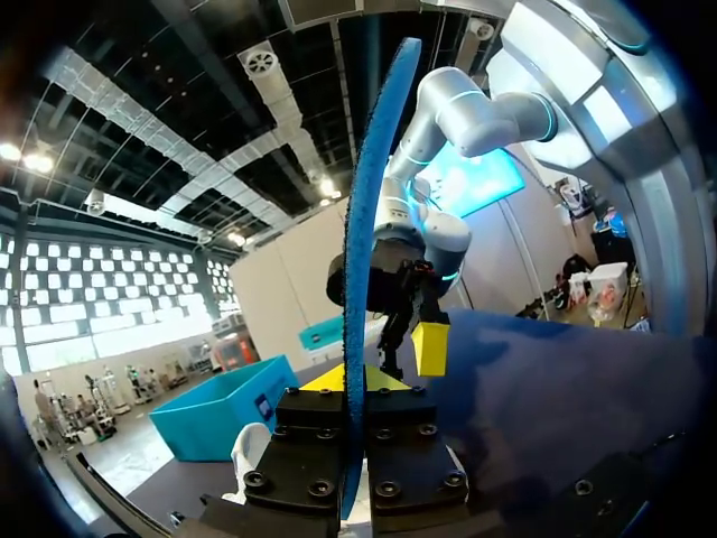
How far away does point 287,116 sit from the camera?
4538 millimetres

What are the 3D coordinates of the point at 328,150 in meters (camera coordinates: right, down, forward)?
(-0.850, -3.795, 6.527)

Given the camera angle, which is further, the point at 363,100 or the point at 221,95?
the point at 363,100

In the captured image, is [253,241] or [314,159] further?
[253,241]

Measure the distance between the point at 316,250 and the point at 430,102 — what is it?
2.112 metres

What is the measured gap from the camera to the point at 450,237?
35.4 cm

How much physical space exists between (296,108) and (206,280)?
643.7cm

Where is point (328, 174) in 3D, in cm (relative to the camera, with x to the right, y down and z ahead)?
(-91.2, -329.8, 726.6)

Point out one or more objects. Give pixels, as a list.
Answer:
- insole (364, 258)

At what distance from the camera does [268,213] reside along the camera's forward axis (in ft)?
24.580

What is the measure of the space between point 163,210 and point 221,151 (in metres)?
2.523

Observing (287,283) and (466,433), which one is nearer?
(466,433)

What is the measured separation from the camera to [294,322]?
245.1 cm

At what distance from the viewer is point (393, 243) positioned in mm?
303

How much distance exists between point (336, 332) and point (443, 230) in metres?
1.503

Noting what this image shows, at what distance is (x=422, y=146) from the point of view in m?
0.434

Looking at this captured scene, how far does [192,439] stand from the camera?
324 mm

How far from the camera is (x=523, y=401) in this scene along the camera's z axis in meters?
0.226
